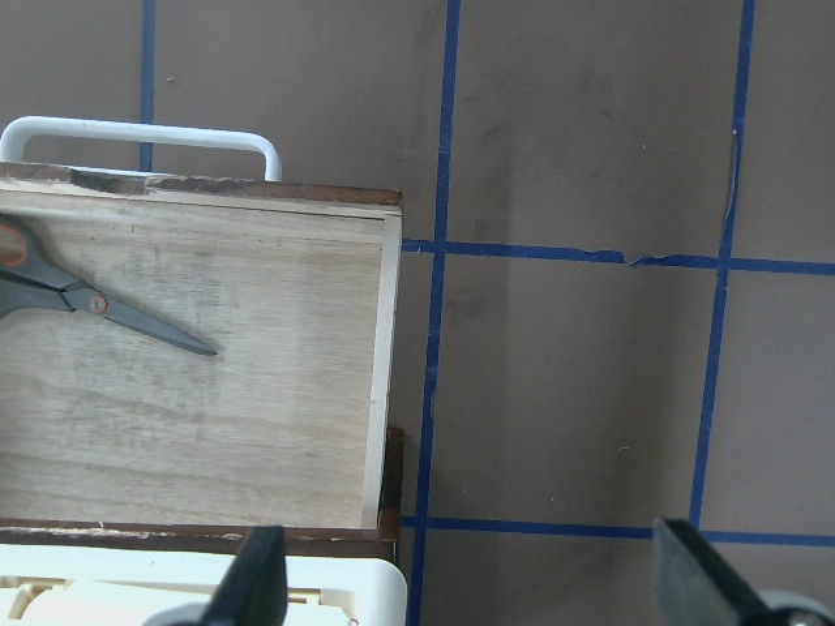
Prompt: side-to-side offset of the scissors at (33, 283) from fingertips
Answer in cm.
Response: left: 26.1

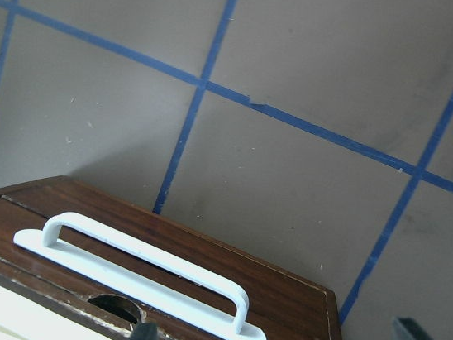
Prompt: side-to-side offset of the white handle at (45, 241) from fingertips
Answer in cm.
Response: left: 16.4

